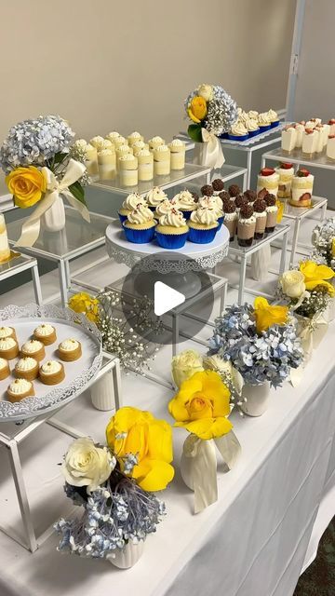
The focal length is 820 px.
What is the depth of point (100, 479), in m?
1.163
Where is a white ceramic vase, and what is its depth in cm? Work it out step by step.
Location: (103, 393)
Opposite edges: (102, 411), (106, 372)
Size in pixels = √((106 - 102)² + (411 - 372)²) = 39 px
Actual size ≈ 6.9 cm
Distance = focal length × actual size / size in pixels = 820 × 6.9 / 39 = 145.1 cm
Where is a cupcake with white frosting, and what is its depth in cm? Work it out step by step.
Location: (172, 230)
Opposite edges: (168, 249), (175, 209)
Size in pixels = √((175 - 168)² + (249 - 209)²) = 41 px
Actual size ≈ 8.1 cm
Distance = focal length × actual size / size in pixels = 820 × 8.1 / 41 = 162.0 cm
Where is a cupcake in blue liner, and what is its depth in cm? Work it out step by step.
Location: (140, 225)
Opposite edges: (136, 243), (144, 205)
Size in pixels = √((144 - 136)² + (243 - 205)²) = 39 px
Actual size ≈ 8.0 cm
Distance = focal length × actual size / size in pixels = 820 × 8.0 / 39 = 168.2 cm
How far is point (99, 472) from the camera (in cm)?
115.8
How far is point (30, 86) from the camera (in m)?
2.163
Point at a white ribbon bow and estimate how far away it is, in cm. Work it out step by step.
Location: (50, 199)
Opposite edges: (20, 245), (81, 163)
Size in pixels = √((81 - 20)² + (245 - 163)²) = 102 px
Actual size ≈ 21.0 cm
Distance = focal length × actual size / size in pixels = 820 × 21.0 / 102 = 168.8 cm
